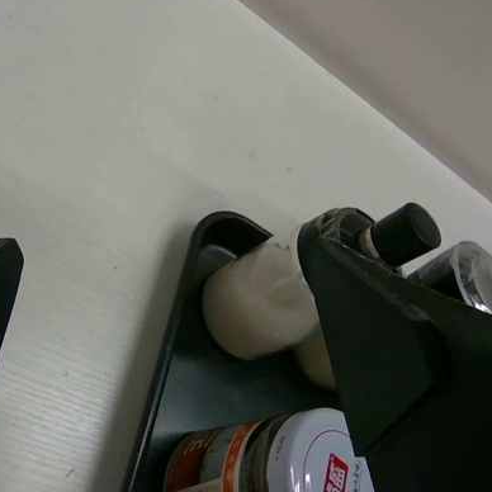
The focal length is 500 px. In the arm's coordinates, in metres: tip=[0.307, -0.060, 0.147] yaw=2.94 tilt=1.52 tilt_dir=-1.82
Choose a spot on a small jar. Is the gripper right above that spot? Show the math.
Small jar: pixel (296, 453)
Going straight down, the gripper lands at: (11, 363)
Offset right in the picture ≈ 0.091 m
Offset up in the picture ≈ -0.044 m
Picture right, in the arm's axes = (cos(yaw), sin(yaw)) = (cos(2.94), sin(2.94)) = (-0.980, 0.200)
Picture up, in the arm's axes = (-sin(yaw), cos(yaw)) = (-0.200, -0.980)
Move = offset right × picture right + offset up × picture up = 0.091 × (-0.980, 0.200) + (-0.044) × (-0.200, -0.980) = (-0.080, 0.061) m
Goal = tip + move = (0.307, -0.060) + (-0.080, 0.061) = (0.227, 0.001) m
Distance to move = √((-0.080)² + 0.061²) = 0.101 m
Lined up (within 0.02 m)? 0.101 ≥ 0.02, so no
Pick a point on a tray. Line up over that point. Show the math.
Tray: pixel (203, 387)
Going straight down, the gripper lands at: (11, 363)
Offset right in the picture ≈ 0.115 m
Offset up in the picture ≈ 0.004 m
Picture right, in the arm's axes = (cos(yaw), sin(yaw)) = (cos(2.94), sin(2.94)) = (-0.980, 0.200)
Picture up, in the arm's axes = (-sin(yaw), cos(yaw)) = (-0.200, -0.980)
Move = offset right × picture right + offset up × picture up = 0.115 × (-0.980, 0.200) + 0.004 × (-0.200, -0.980) = (-0.114, 0.019) m
Goal = tip + move = (0.307, -0.060) + (-0.114, 0.019) = (0.193, -0.041) m
Distance to move = √((-0.114)² + 0.019²) = 0.116 m
Lined up before the move (within 0.02 m)? 0.116 ≥ 0.02, so no
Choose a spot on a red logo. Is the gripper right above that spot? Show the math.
Red logo: pixel (337, 469)
Going straight down, the gripper lands at: (11, 363)
Offset right in the picture ≈ 0.113 m
Offset up in the picture ≈ -0.048 m
Picture right, in the arm's axes = (cos(yaw), sin(yaw)) = (cos(2.94), sin(2.94)) = (-0.980, 0.200)
Picture up, in the arm's axes = (-sin(yaw), cos(yaw)) = (-0.200, -0.980)
Move = offset right × picture right + offset up × picture up = 0.113 × (-0.980, 0.200) + (-0.048) × (-0.200, -0.980) = (-0.101, 0.070) m
Goal = tip + move = (0.307, -0.060) + (-0.101, 0.070) = (0.206, 0.010) m
Distance to move = √((-0.101)² + 0.070²) = 0.123 m
Lined up (within 0.02 m)? 0.123 ≥ 0.02, so no
